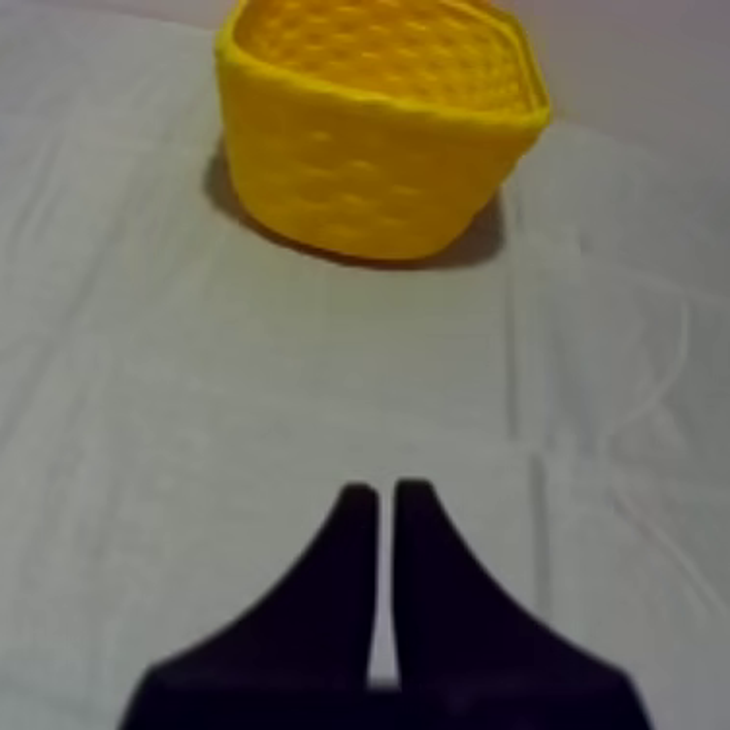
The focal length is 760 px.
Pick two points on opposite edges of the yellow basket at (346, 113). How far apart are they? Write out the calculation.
Real size ≈ 15.9 cm
Edge pixels: (226, 130), (542, 130)
Size in pixels = 542 − 226 = 316 px
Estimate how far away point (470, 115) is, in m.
0.34
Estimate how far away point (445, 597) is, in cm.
8.8
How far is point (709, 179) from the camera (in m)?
0.62
